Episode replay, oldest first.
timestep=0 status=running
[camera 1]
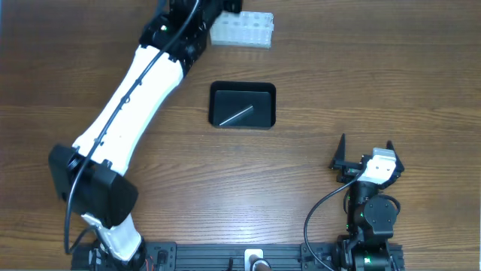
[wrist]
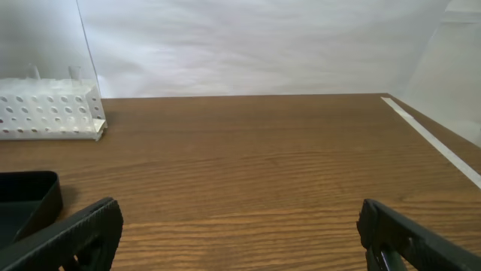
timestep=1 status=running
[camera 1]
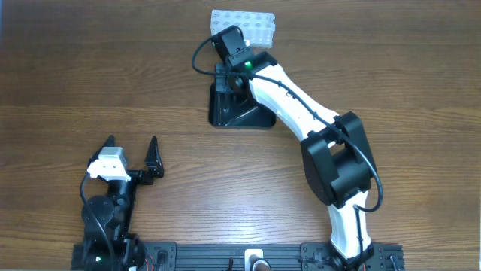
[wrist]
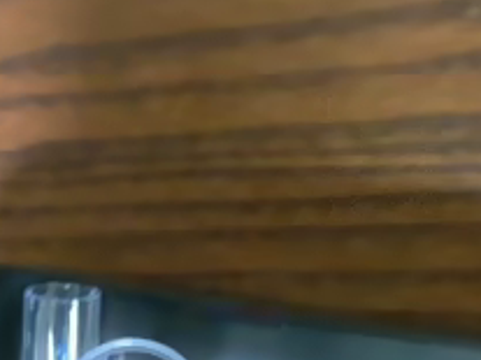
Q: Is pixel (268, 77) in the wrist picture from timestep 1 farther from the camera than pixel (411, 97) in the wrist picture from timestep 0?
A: no
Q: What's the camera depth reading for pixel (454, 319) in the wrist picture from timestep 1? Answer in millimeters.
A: 167 mm
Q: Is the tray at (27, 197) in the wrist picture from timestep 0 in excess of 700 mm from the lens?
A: no
